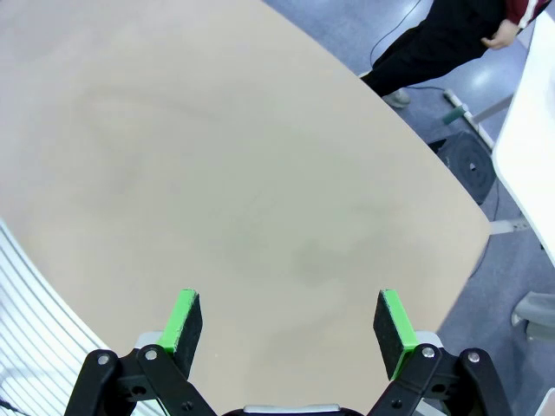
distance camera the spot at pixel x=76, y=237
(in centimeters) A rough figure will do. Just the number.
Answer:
39
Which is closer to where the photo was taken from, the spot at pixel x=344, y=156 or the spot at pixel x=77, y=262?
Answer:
spot at pixel x=77, y=262
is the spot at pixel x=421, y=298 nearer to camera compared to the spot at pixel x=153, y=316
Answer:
No
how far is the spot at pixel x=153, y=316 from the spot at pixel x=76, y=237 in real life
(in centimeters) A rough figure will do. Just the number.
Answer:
16
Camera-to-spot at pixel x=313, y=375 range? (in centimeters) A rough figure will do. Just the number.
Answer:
43
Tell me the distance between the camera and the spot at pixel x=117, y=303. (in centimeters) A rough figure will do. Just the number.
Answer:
39
